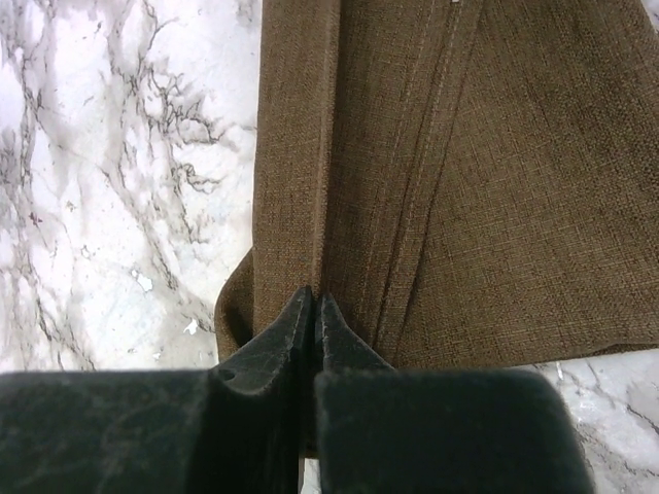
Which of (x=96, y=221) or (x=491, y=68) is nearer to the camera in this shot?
(x=491, y=68)

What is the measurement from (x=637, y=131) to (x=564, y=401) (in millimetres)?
98

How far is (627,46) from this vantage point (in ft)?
0.464

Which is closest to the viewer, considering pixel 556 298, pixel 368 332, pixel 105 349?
pixel 556 298

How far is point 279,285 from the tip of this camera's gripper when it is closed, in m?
0.026

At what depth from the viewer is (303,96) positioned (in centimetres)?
18.1

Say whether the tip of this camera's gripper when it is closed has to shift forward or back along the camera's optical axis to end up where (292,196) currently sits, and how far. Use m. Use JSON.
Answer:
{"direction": "forward", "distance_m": 0.025}

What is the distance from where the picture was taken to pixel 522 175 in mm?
152

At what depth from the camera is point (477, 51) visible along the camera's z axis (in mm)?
163

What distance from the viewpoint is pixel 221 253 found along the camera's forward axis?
207mm

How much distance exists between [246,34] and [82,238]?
0.517ft

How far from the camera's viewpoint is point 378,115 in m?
0.173

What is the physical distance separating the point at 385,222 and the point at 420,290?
0.031 m

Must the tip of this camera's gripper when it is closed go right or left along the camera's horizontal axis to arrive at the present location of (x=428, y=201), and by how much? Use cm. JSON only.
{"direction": "right", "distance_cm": 4.5}

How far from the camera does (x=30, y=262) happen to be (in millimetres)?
264

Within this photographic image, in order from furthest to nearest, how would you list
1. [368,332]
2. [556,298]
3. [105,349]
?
[105,349]
[368,332]
[556,298]

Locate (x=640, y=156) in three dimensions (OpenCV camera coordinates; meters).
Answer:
(0.106, -0.032, 0.137)

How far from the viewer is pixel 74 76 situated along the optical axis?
10.81 inches

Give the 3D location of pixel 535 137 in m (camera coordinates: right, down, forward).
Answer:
(0.077, -0.043, 0.151)

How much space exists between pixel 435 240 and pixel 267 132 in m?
0.092

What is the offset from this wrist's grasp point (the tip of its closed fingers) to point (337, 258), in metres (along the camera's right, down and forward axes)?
(0.008, -0.016, 0.019)

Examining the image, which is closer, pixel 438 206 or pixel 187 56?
pixel 438 206

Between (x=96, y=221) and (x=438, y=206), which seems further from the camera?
(x=96, y=221)

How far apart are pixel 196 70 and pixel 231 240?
0.106m

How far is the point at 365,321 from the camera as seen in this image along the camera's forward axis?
16.3 centimetres

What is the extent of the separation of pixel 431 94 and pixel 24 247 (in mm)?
277

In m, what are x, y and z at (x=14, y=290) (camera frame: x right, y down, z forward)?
(-0.212, 0.027, 0.266)
